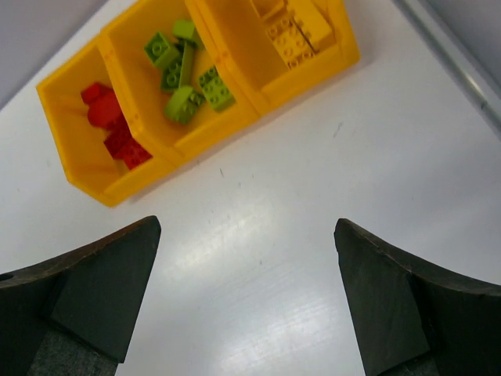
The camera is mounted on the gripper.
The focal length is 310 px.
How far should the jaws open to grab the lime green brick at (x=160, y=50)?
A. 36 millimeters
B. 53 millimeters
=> A. 36 millimeters
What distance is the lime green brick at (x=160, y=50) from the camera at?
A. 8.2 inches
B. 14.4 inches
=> B. 14.4 inches
